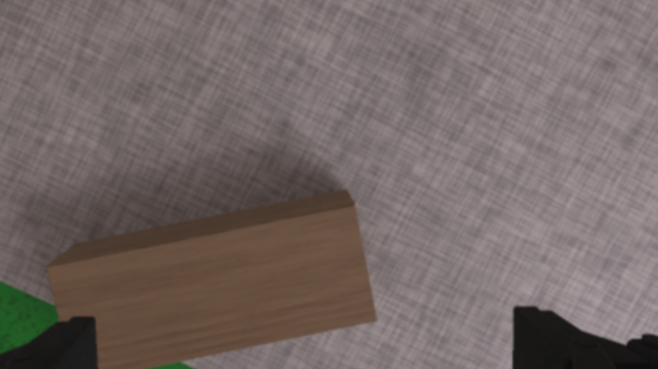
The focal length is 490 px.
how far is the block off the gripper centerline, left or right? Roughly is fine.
Left 3 centimetres

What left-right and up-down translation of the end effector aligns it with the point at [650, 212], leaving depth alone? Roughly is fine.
Right 17 centimetres, then up 1 centimetre

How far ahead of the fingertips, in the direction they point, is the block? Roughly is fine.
7 centimetres

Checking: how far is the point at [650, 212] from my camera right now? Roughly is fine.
23 centimetres

